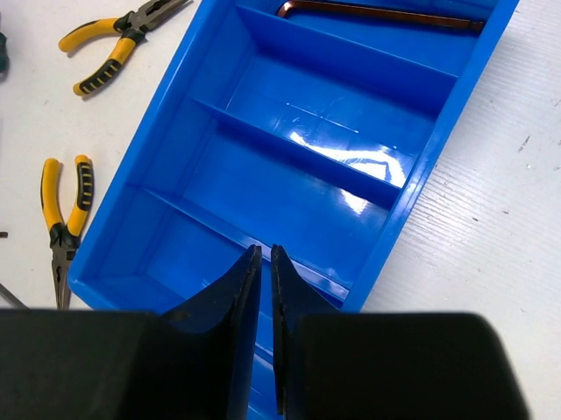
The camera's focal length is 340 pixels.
Q: Depth to point (376,138), please.
A) 0.29 m B) 0.13 m C) 0.19 m D) 0.42 m
A: A)
Q: Of the two, point (408,190) and point (102,69), which is closest to the camera?
A) point (102,69) B) point (408,190)
A: B)
Q: Point (102,69) from point (376,138), distance?
A) 0.29 m B) 0.07 m C) 0.58 m D) 0.15 m
A: A)
Q: I need the actual distance from point (408,190) to point (133,26), not the on-screen one.
A) 1.61 m B) 0.33 m C) 0.73 m D) 0.15 m
A: B)
Q: Find the depth of point (133,26).
A) 0.60 m B) 0.36 m C) 0.21 m
A: B)
Q: When you look at this photo, can you tell me which of the two, point (412,140) or point (361,304), is positioned farther away from the camera that took it?
A) point (361,304) B) point (412,140)
A: B)
